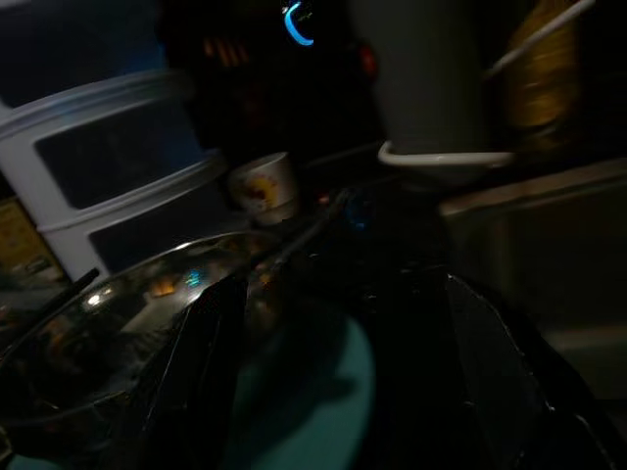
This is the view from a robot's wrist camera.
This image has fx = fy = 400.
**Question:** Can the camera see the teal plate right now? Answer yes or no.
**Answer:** yes

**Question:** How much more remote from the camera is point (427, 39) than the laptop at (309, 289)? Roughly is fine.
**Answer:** not in the image

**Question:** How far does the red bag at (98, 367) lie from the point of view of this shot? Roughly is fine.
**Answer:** can't see any red bag

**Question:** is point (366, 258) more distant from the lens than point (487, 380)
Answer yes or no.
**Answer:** yes

